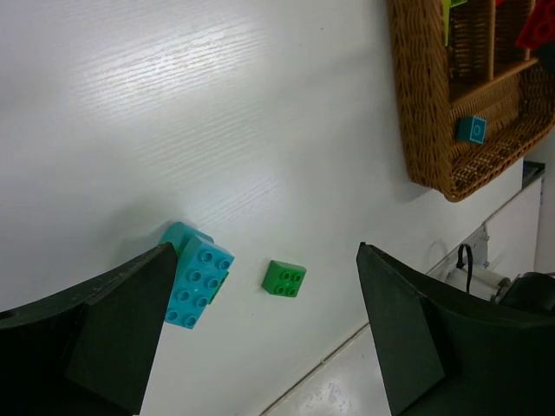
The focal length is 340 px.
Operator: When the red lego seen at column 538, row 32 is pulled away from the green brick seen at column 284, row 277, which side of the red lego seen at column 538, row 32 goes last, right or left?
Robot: left
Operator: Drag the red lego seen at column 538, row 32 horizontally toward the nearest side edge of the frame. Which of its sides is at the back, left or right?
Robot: left
